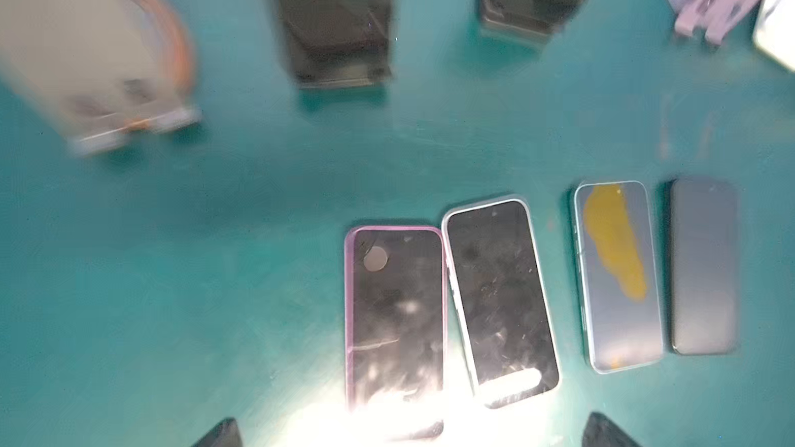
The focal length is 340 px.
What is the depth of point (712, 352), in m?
0.296
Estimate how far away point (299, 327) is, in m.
0.233
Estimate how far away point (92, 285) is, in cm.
21.1
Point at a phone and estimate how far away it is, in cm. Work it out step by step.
Pixel: (492, 255)
Endpoints: (457, 310), (544, 294)
Span in pixels = sqrt((544 - 457)^2 + (310 - 294)^2) = 88 px
True span: about 7.1 cm
Depth = focal length * true span / span in pixels = 340 * 7.1 / 88 = 27.4 cm
